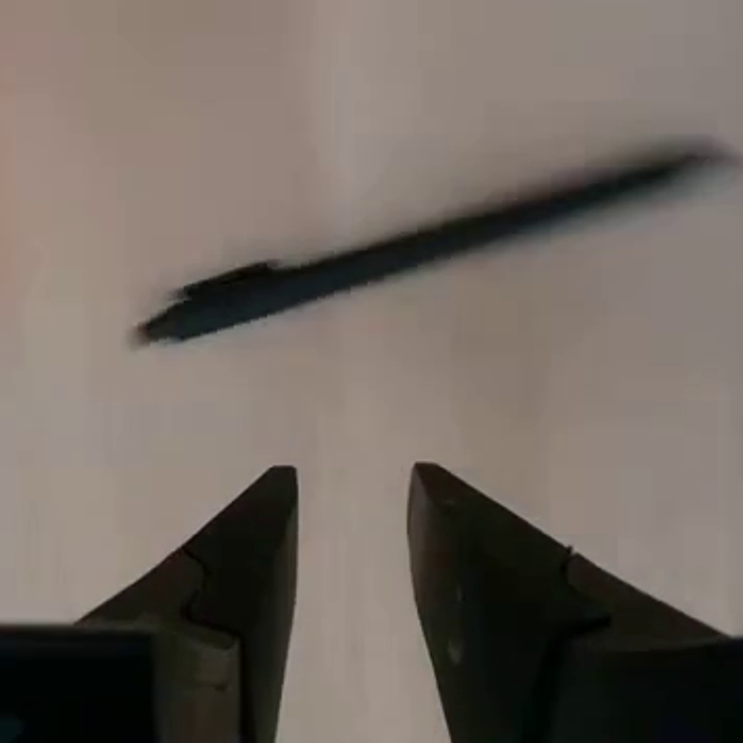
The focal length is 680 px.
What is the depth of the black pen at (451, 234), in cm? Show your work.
Actual size ≈ 15.0 cm
Opposite edges: (140, 325), (727, 154)
Size in the image = √((727 − 140)² + (325 − 154)²) = 611 px
Distance = focal length × actual size ÷ size in the image = 680 × 15.0 ÷ 611 = 16.7 cm
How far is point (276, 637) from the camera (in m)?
0.077
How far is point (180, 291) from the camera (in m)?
0.188
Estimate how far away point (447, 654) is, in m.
0.085
